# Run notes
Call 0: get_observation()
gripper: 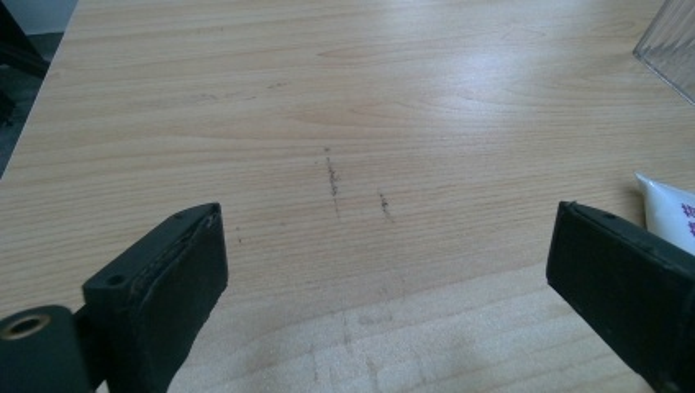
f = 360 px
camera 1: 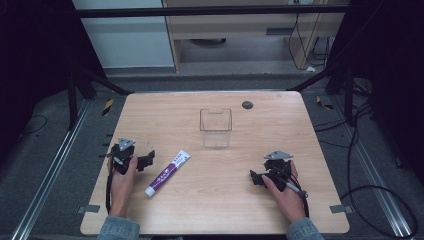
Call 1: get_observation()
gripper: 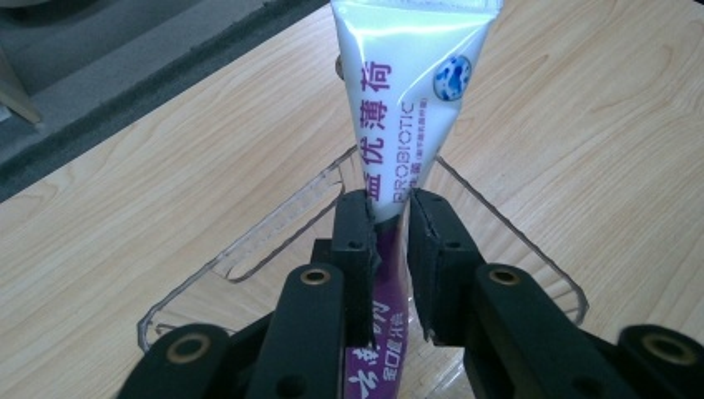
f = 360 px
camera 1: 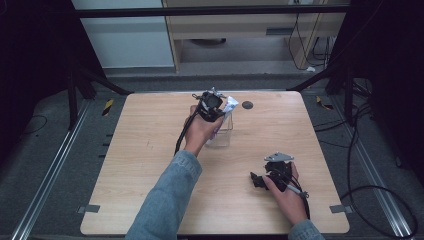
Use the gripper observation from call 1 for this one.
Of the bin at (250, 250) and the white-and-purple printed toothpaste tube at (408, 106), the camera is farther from the bin.
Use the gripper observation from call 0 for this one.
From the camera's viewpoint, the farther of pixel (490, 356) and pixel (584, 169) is pixel (584, 169).
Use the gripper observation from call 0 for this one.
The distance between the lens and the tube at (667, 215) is 138 mm.
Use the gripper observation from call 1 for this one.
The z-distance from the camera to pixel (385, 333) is 101 mm.
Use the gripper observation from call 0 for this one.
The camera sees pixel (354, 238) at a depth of 147 mm.
